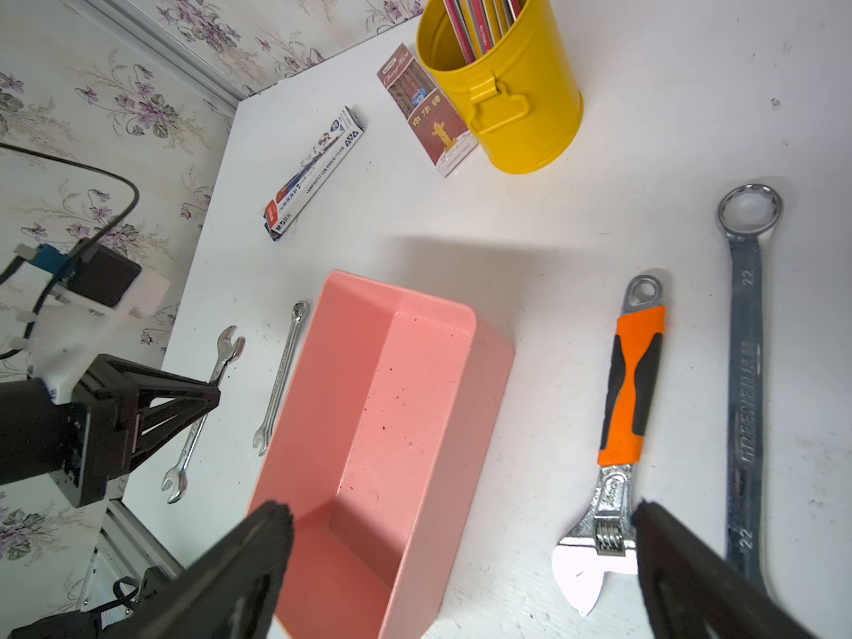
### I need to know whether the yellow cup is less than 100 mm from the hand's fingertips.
No.

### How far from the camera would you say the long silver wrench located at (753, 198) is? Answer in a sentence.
The depth of the long silver wrench located at (753, 198) is 228 mm.

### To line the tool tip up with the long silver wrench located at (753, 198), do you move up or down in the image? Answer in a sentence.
Per the wrist feed, pointing the jaws at the long silver wrench located at (753, 198) needs a move up.

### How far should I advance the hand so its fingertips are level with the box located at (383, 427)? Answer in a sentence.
Along the tool axis, the box located at (383, 427) sits beyond the tool tip by 193 mm.

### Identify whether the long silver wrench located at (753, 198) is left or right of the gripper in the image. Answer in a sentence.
Aligning the TCP with the long silver wrench located at (753, 198) requires a shift to the right.

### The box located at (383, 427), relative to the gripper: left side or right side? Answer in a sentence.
Relative to the gripper, the box located at (383, 427) is on the left.

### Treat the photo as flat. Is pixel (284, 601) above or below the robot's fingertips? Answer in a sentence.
Pixel (284, 601) appears below the robot's fingertips in the photo.

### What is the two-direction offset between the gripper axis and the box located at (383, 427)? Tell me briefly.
Go 64 mm to the left and 145 mm down.

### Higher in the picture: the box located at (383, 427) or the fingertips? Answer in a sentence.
The box located at (383, 427) is higher in the picture.

